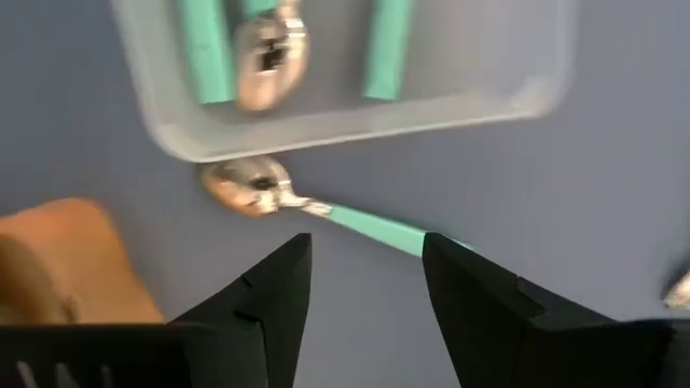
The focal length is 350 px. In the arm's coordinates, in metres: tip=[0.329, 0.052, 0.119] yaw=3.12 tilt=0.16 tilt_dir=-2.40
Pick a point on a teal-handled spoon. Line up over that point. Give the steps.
Teal-handled spoon: at (313, 208)
Where the gripper would land: (337, 176)
Gap right in the picture ~ -0.016 m
Gap up in the picture ~ -0.019 m
Picture right, in the arm's axes = (cos(yaw), sin(yaw)) = (cos(3.12), sin(3.12)) = (-1.000, 0.022)
Picture up, in the arm's axes = (-sin(yaw), cos(yaw)) = (-0.022, -1.000)
Move = gap right * picture right + gap up * picture up = -0.016 * (-1.000, 0.022) + (-0.019) * (-0.022, -1.000) = (0.016, 0.019) m
Target = tip + move = (0.329, 0.052) + (0.016, 0.019) = (0.345, 0.071) m
Length of the move = sqrt(0.016**2 + 0.019**2) = 0.025 m
Lined up before the move (within 0.02 m)? 0.025 >= 0.02, so no
